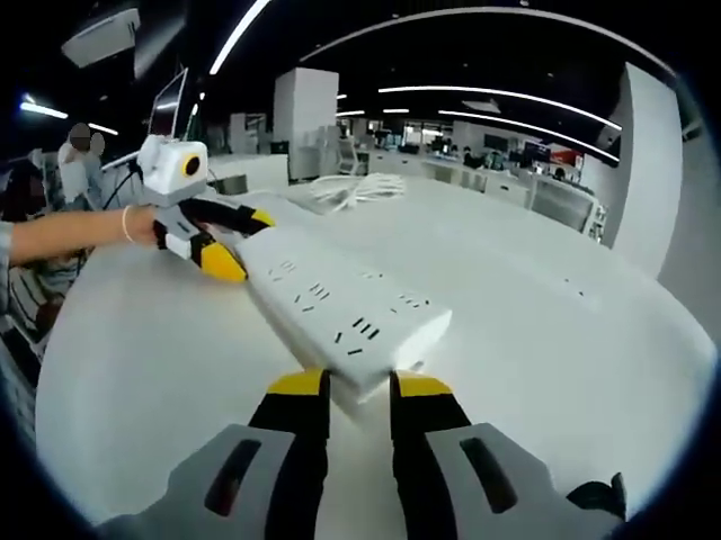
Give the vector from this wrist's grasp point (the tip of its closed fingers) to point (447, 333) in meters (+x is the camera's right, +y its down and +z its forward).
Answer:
(0.059, -0.005, 0.047)

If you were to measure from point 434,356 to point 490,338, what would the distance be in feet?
0.187

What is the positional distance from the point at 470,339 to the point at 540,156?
518.2 centimetres

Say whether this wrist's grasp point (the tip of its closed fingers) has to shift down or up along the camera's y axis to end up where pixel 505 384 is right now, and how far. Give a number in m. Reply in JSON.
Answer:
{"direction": "down", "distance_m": 0.024}

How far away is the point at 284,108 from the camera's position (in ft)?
12.154

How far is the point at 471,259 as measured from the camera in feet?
0.967

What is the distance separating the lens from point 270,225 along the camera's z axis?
0.266m

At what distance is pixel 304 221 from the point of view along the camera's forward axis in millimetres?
376

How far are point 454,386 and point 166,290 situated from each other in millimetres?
276

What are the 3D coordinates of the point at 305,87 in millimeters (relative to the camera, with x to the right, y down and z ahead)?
(-1010, -3477, 3478)

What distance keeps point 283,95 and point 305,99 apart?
0.552 metres

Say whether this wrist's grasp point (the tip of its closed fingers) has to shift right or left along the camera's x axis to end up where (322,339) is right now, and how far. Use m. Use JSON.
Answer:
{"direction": "left", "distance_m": 0.033}

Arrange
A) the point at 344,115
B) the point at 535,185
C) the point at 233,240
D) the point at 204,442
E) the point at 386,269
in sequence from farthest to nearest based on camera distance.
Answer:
1. the point at 344,115
2. the point at 535,185
3. the point at 233,240
4. the point at 386,269
5. the point at 204,442

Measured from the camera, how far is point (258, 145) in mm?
4485

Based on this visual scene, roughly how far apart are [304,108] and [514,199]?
3.916 metres

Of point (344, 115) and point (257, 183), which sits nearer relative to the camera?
point (257, 183)

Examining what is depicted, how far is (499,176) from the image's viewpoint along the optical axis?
214.0cm

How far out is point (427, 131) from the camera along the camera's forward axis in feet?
15.403

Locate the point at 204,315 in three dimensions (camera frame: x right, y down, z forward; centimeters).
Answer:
(-13.2, 3.9, 17.0)

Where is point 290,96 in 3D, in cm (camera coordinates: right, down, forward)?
(-131.1, -331.0, 352.3)

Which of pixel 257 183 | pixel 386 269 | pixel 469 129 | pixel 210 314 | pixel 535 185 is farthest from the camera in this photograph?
pixel 469 129

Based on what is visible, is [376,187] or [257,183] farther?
[257,183]

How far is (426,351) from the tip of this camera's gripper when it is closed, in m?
0.039

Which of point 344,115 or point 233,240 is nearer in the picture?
point 233,240

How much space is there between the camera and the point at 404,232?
0.358 metres

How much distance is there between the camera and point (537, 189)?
1.018m

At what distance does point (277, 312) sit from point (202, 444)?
112mm
